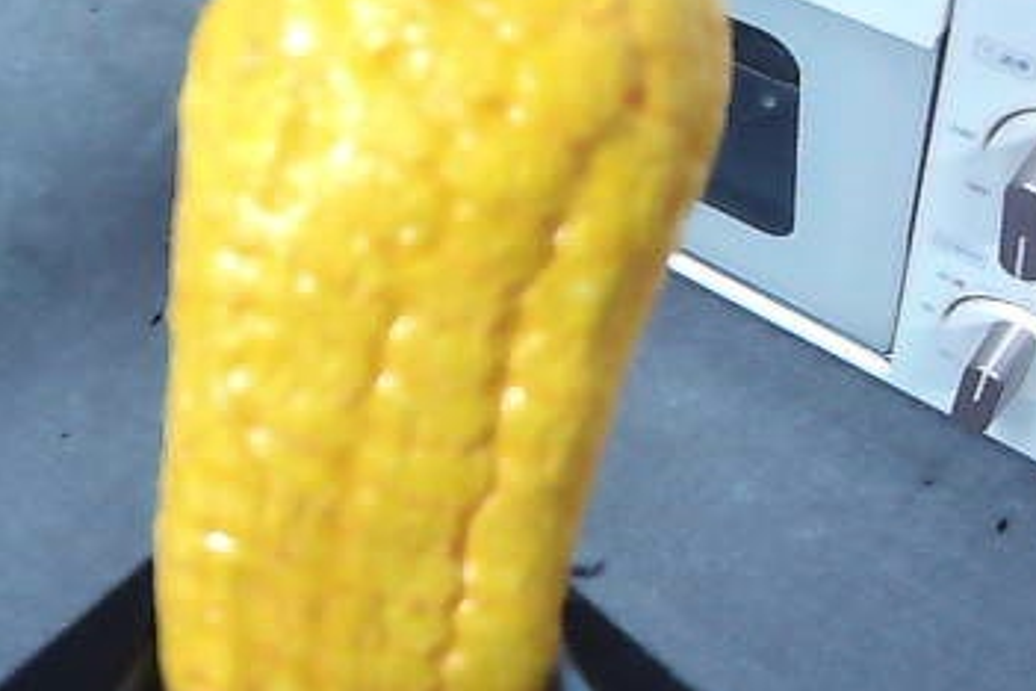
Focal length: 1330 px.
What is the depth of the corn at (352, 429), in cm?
9.4
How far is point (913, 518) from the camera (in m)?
0.414
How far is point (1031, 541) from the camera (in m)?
0.402
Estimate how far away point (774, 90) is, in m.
0.339
